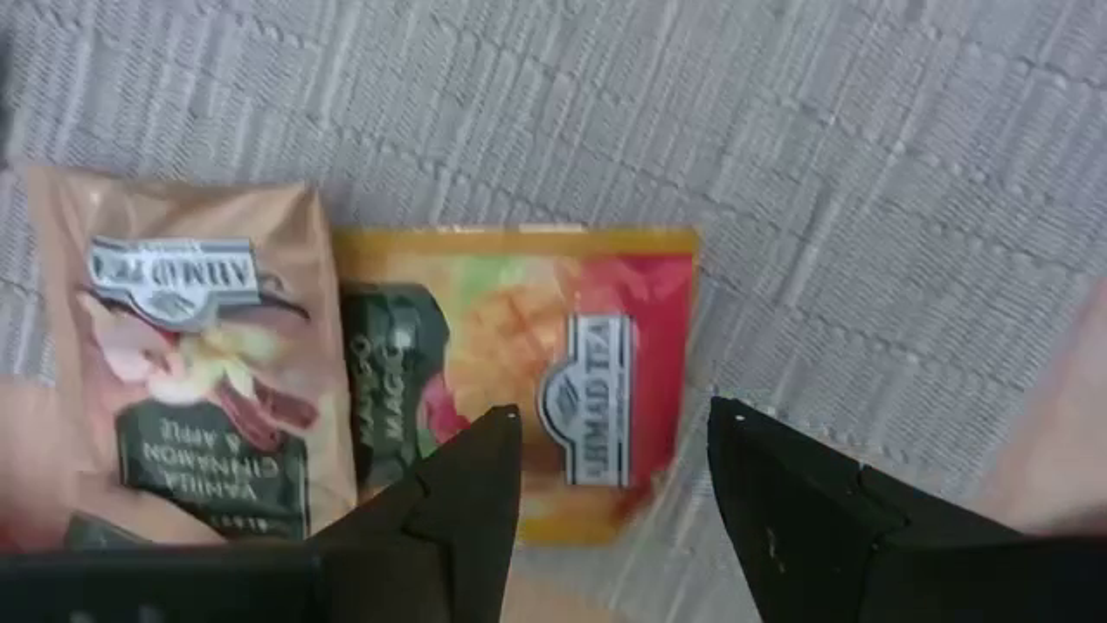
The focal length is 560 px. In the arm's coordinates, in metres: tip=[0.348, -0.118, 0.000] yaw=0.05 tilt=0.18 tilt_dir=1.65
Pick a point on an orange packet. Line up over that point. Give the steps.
Orange packet: at (554, 374)
Going straight down, the gripper lands at: (608, 410)
Error right in the image ≈ -0.011 m
Error up in the image ≈ 0.008 m
Image right, in the arm's axes = (cos(yaw), sin(yaw)) = (cos(0.05), sin(0.05)) = (0.999, 0.050)
Image up, in the arm's axes = (-sin(yaw), cos(yaw)) = (-0.050, 0.999)
Move = error right × image right + error up × image up = -0.011 × (0.999, 0.050) + 0.008 × (-0.050, 0.999) = (-0.011, 0.007) m
Goal = tip + move = (0.348, -0.118) + (-0.011, 0.007) = (0.337, -0.111) m
Length of the move = √((-0.011)² + 0.007²) = 0.013 m
Lined up already (within 0.02 m)? 0.013 < 0.02, so yes
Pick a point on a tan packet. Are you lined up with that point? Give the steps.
Tan packet: at (191, 362)
Going straight down, the gripper lands at: (608, 410)
Error right in the image ≈ -0.084 m
Error up in the image ≈ 0.010 m
Image right, in the arm's axes = (cos(yaw), sin(yaw)) = (cos(0.05), sin(0.05)) = (0.999, 0.050)
Image up, in the arm's axes = (-sin(yaw), cos(yaw)) = (-0.050, 0.999)
Move = error right × image right + error up × image up = -0.084 × (0.999, 0.050) + 0.010 × (-0.050, 0.999) = (-0.084, 0.006) m
Goal = tip + move = (0.348, -0.118) + (-0.084, 0.006) = (0.264, -0.112) m
Length of the move = √((-0.084)² + 0.006²) = 0.084 m
Lined up (within 0.02 m)? 0.084 ≥ 0.02, so no
